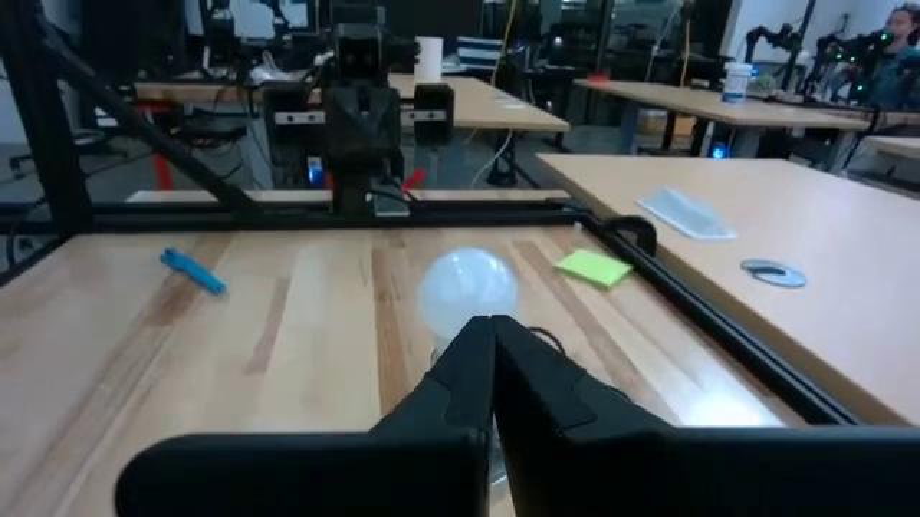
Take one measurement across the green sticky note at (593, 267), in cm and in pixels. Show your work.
Actual span ~ 7.2 cm
Opposite edges: (568, 257), (621, 278)
Apparent span = sqrt((621 - 568)**2 + (278 - 257)**2) = 57 px
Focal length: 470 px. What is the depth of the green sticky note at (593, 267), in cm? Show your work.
Distance = focal length * actual span / apparent span = 470 * 7.2 / 57 = 59.4 cm
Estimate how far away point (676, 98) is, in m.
2.717
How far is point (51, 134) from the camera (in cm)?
53.9
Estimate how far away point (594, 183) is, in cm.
93.0
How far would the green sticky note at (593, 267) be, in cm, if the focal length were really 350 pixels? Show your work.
Distance = focal length * actual span / apparent span = 350 * 7.2 / 57 = 44.2 cm
